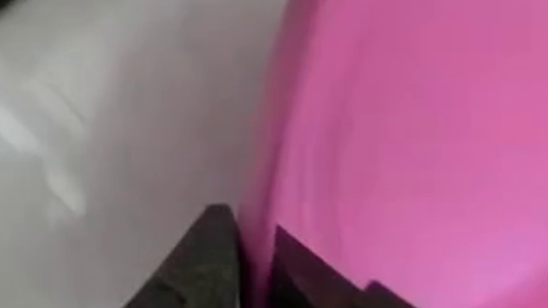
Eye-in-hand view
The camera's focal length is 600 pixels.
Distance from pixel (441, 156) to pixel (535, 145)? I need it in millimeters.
29 mm
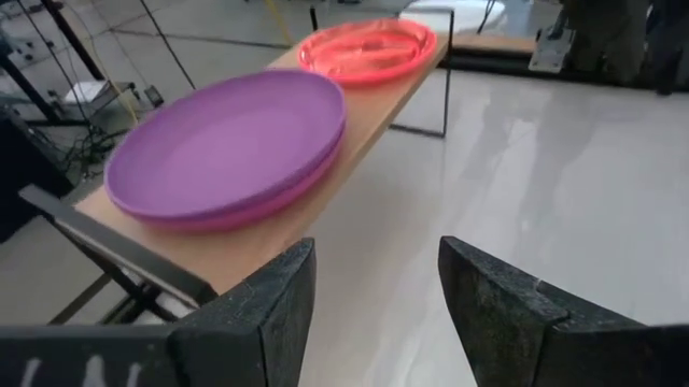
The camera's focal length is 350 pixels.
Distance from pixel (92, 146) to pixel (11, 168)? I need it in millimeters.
634 mm
